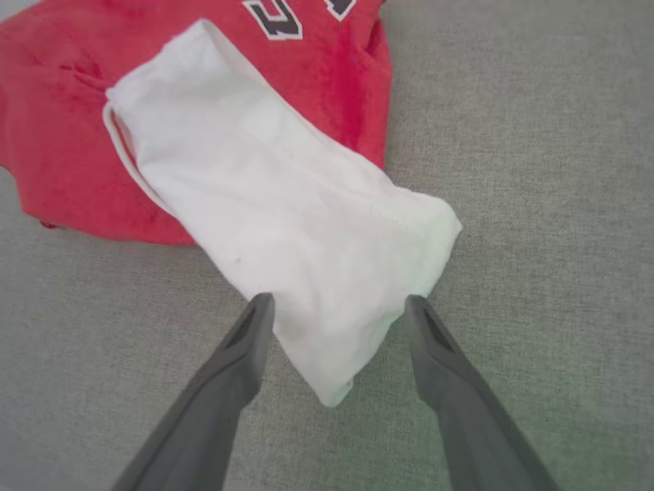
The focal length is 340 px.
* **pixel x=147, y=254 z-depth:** 185 millimeters
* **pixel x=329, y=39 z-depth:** 162 millimeters
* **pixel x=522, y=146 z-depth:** 149 millimeters
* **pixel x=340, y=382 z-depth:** 111 millimeters
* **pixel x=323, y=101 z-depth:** 160 millimeters
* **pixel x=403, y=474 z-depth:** 116 millimeters
